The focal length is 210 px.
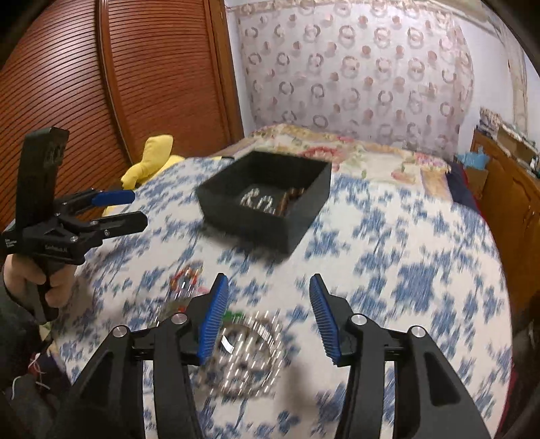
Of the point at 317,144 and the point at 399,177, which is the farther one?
the point at 317,144

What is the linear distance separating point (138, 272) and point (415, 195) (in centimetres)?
42.0

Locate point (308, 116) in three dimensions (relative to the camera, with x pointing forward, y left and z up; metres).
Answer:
(1.849, -0.397, 1.112)

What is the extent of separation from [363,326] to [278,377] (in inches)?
4.06

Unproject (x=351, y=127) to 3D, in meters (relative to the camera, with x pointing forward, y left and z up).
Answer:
(1.727, -0.794, 0.962)

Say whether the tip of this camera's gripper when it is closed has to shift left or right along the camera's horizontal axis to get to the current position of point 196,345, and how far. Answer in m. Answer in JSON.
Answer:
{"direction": "left", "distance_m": 0.026}

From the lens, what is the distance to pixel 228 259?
0.226 meters

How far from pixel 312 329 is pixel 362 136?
2.041 m

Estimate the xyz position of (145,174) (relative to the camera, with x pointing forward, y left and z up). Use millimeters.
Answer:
(597, 418, 179)

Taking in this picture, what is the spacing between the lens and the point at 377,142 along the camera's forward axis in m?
1.692

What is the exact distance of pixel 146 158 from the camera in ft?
1.897

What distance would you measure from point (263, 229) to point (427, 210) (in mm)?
246

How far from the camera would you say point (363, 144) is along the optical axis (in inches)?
44.68

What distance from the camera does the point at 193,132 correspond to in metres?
1.043

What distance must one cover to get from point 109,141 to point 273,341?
3.176 feet

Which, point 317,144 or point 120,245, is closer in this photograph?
point 120,245

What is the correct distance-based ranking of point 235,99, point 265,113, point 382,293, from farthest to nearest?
point 265,113, point 235,99, point 382,293

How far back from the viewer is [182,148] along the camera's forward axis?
100.4cm

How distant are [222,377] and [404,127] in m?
2.121

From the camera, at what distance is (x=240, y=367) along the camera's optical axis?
0.130m

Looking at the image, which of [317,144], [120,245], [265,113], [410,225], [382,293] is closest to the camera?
[382,293]

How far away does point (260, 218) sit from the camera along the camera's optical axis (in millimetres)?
201

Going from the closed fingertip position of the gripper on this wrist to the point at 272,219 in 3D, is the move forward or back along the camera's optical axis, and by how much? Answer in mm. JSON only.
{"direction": "forward", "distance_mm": 61}

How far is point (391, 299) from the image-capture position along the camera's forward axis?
16.2cm

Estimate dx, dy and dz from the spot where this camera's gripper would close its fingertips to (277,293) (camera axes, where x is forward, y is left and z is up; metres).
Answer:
(0.059, -0.007, -0.025)

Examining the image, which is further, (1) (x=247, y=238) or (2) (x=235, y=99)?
(2) (x=235, y=99)

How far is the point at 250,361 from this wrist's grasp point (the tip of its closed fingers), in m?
0.069
